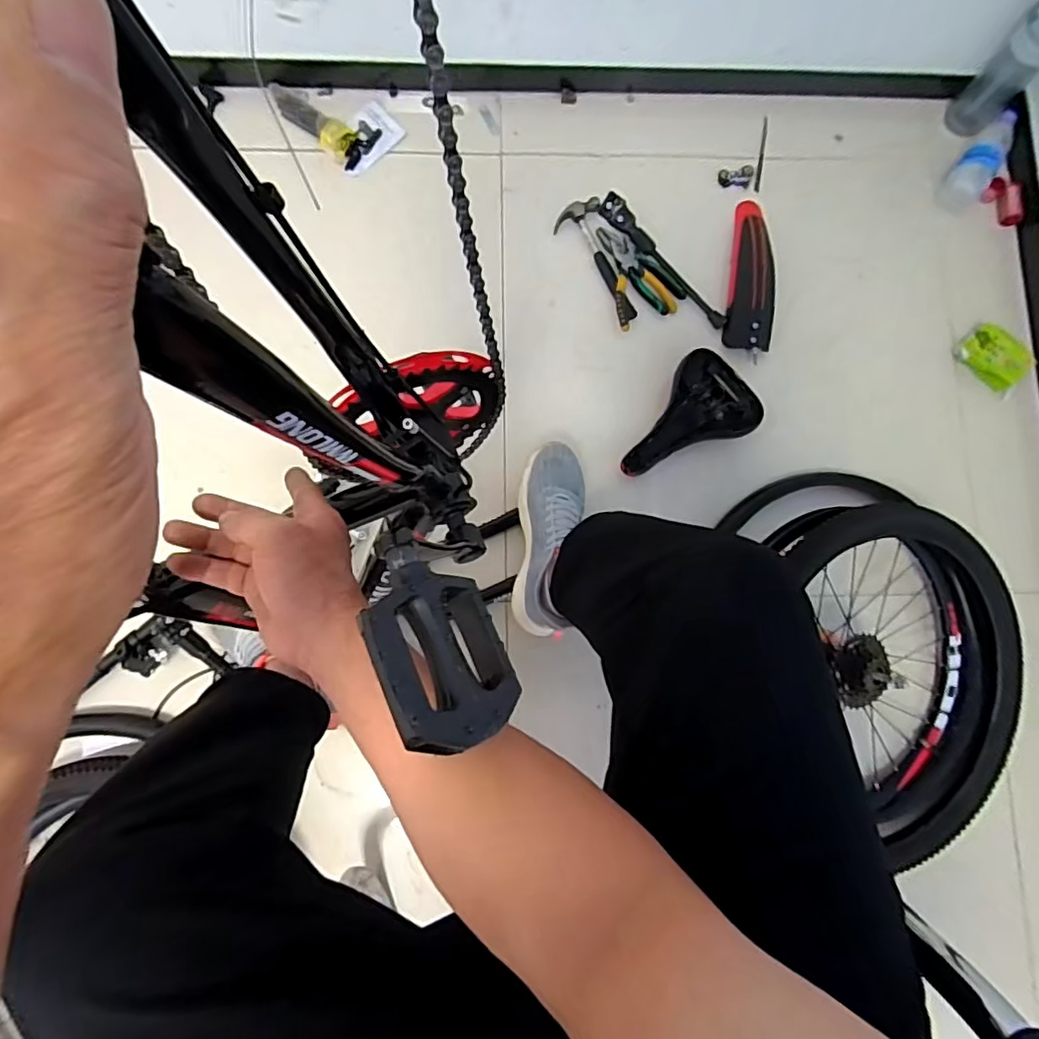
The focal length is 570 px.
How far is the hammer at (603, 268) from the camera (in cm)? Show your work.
Edges: (576, 200), (623, 332)
True span parallel to the image plane ~ 23.6 cm
Apparent span = sqrt((623 - 576)**2 + (332 - 200)**2) = 140 px
Distance = focal length * true span / apparent span = 570 * 23.6 / 140 = 96.1 cm
